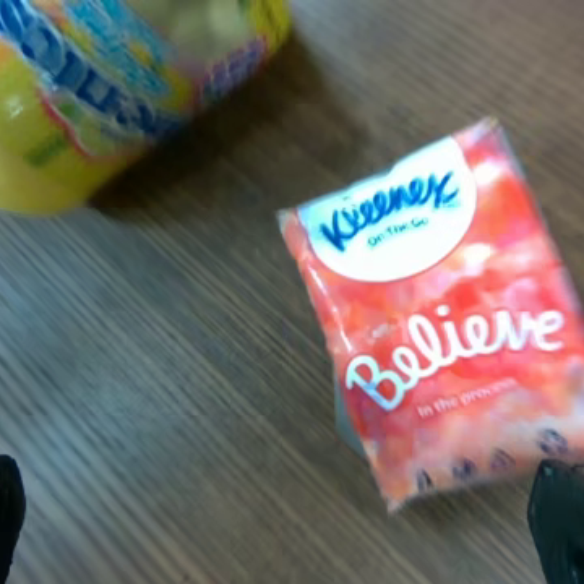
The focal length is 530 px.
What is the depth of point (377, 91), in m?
0.146
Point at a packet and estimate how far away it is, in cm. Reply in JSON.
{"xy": [479, 390], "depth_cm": 10.3}
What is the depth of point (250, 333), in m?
0.151
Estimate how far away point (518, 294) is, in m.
0.103
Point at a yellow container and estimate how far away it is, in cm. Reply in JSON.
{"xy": [42, 86], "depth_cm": 11.8}
